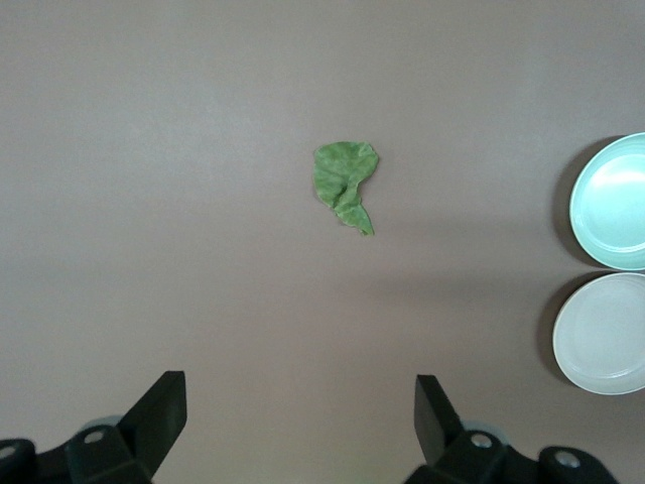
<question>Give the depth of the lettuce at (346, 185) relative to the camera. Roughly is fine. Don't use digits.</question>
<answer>fifty-eight centimetres</answer>
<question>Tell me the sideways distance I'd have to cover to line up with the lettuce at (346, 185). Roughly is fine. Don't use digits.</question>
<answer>right by four centimetres</answer>
